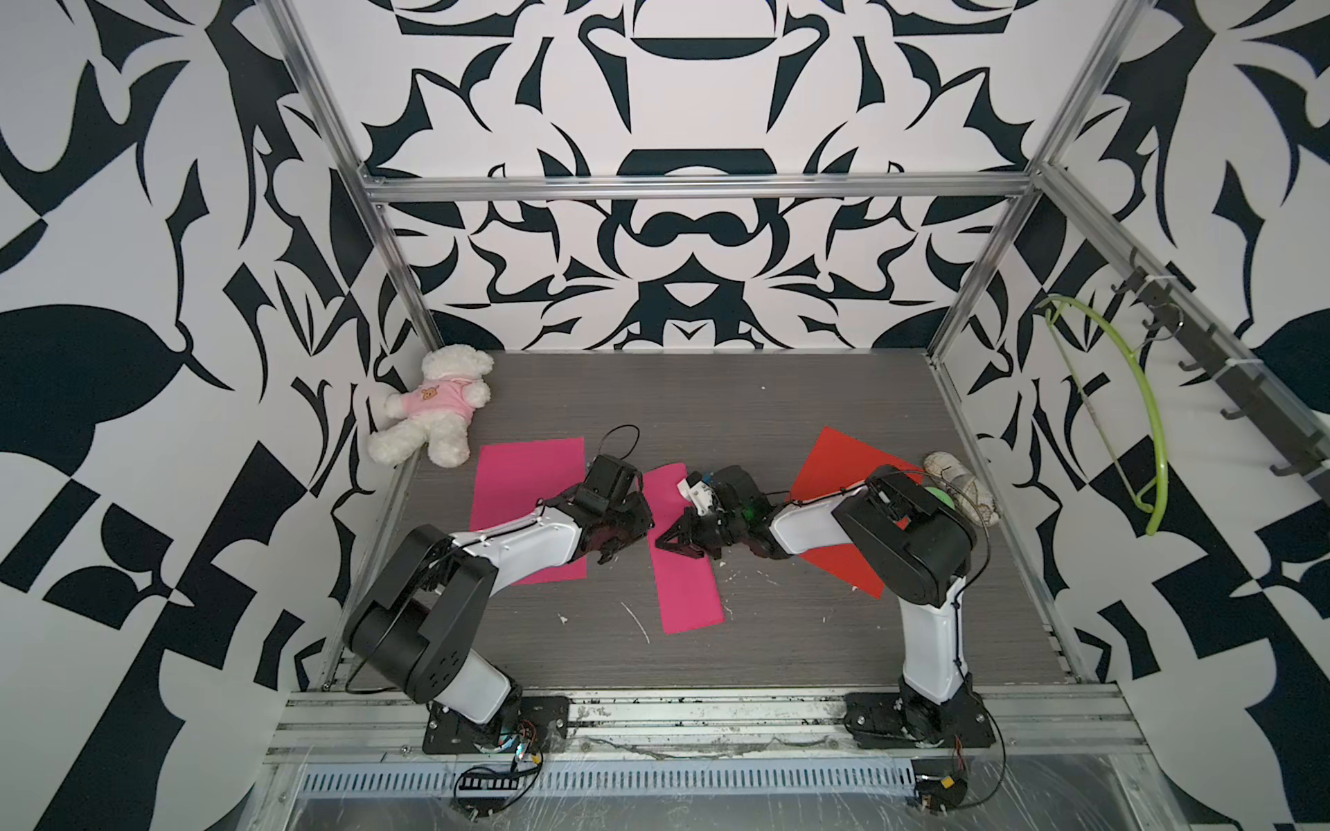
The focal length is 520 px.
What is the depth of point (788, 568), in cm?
90.8
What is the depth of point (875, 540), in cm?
53.7
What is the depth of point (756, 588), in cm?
88.3
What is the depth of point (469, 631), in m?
0.468
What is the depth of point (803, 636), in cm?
83.7
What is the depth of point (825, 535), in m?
0.642
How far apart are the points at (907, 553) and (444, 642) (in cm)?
44.2
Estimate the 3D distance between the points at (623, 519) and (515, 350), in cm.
63.6
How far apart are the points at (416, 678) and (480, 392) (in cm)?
66.7
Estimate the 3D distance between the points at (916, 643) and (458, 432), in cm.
81.5
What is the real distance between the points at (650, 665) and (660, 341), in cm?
71.3
